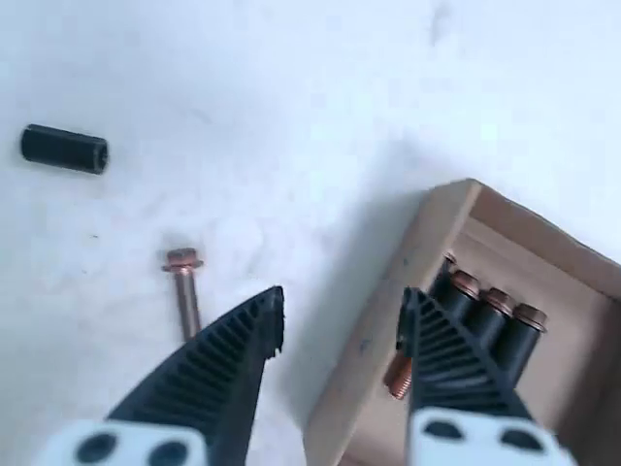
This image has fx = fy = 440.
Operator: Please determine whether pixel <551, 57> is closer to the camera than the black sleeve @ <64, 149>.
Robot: no
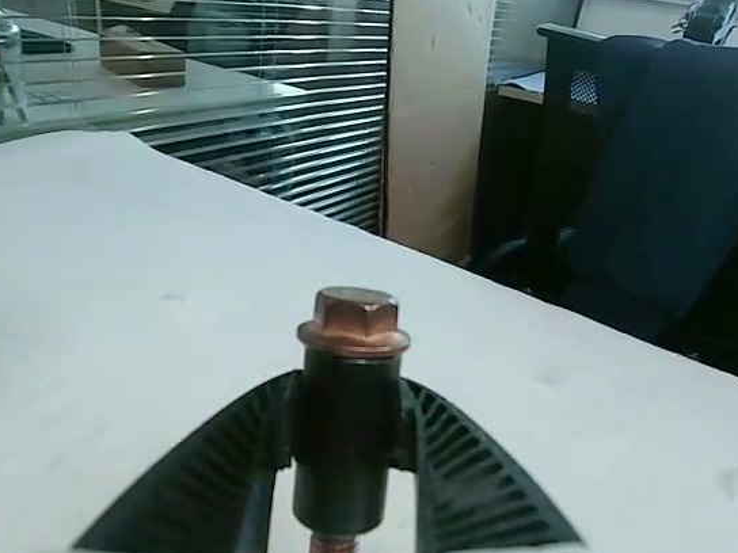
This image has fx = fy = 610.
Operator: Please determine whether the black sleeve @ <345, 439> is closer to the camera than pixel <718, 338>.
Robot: yes
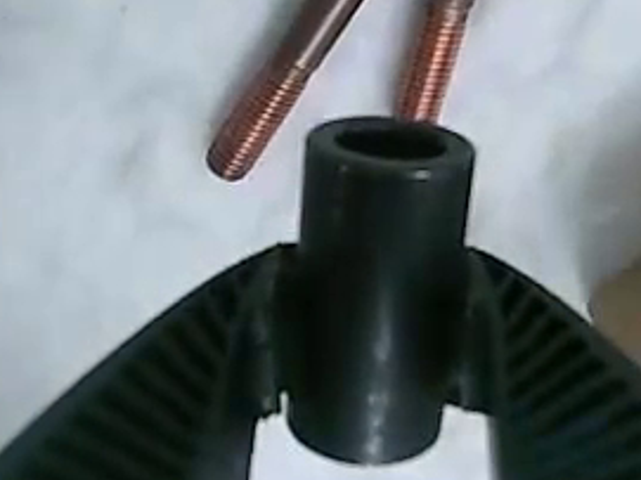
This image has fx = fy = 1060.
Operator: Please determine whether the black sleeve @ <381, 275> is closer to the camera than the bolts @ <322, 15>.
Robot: yes
